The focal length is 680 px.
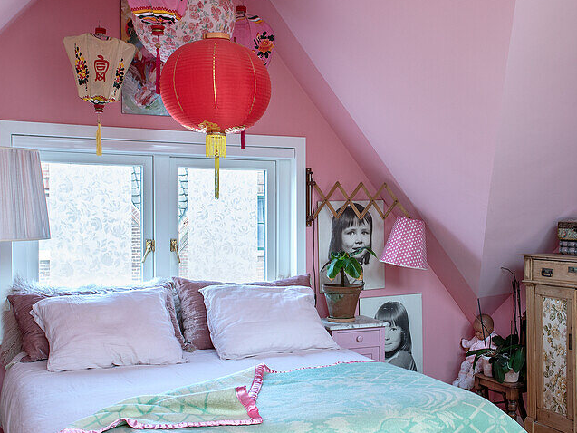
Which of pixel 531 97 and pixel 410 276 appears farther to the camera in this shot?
pixel 410 276

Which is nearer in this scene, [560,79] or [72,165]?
[560,79]

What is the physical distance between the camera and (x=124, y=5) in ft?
12.2

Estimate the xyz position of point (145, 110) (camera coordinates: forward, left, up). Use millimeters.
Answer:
(3794, 780, 579)

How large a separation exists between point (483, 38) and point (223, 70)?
1.04m

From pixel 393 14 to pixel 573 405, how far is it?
7.16ft

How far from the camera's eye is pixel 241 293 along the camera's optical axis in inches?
142

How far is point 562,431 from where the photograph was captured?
3.54 metres

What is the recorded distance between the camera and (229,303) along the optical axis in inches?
139

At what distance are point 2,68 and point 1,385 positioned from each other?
158 centimetres

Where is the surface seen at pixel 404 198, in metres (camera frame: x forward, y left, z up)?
(4.26, -0.74, 0.11)

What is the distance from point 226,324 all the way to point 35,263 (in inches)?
42.3

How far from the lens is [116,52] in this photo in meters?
3.31

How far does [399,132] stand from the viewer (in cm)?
365

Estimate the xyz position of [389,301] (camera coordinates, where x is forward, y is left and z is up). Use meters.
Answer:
(4.39, -0.66, -0.55)

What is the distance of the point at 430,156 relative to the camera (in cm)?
358

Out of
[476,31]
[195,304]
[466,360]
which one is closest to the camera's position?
[476,31]

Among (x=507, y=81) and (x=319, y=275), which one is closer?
(x=507, y=81)

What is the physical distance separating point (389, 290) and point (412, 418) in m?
2.24

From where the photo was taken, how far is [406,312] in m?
4.43

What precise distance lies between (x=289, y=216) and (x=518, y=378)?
1.70 m

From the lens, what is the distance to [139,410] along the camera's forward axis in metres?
2.21

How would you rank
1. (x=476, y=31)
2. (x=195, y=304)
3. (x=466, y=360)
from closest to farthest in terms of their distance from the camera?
(x=476, y=31), (x=195, y=304), (x=466, y=360)
